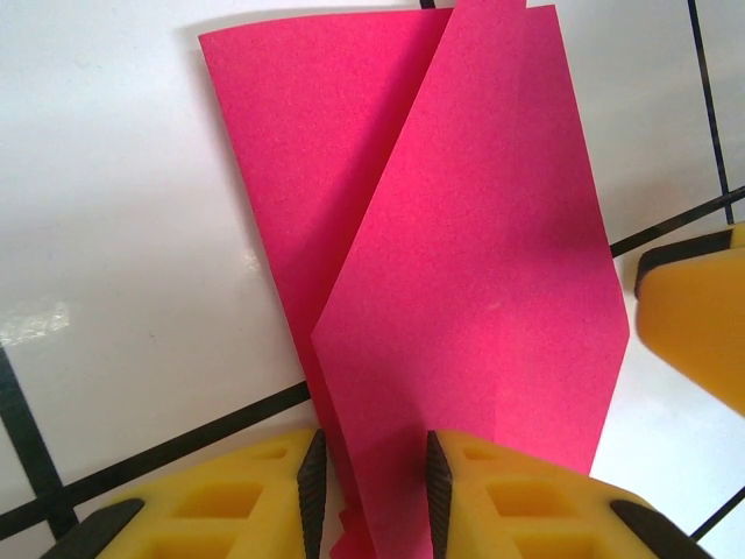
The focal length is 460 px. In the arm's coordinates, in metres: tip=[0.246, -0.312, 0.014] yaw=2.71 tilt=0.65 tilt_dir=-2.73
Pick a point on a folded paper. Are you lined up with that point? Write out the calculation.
Folded paper: pixel (466, 290)
Going straight down, the gripper lands at: (376, 449)
Error right in the image ≈ 0.023 m
Error up in the image ≈ 0.032 m
Image right, in the arm's axes = (cos(yaw), sin(yaw)) = (cos(2.71), sin(2.71)) = (-0.908, 0.418)
Image up, in the arm's axes = (-sin(yaw), cos(yaw)) = (-0.418, -0.908)
Move = error right · image right + error up · image up = 0.023 · (-0.908, 0.418) + 0.032 · (-0.418, -0.908) = (-0.034, -0.019) m
Target = tip + move = (0.246, -0.312) + (-0.034, -0.019) = (0.212, -0.331) m
Length of the move = √((-0.034)² + (-0.019)²) = 0.039 m
Lined up (within 0.02 m)? 0.039 ≥ 0.02, so no
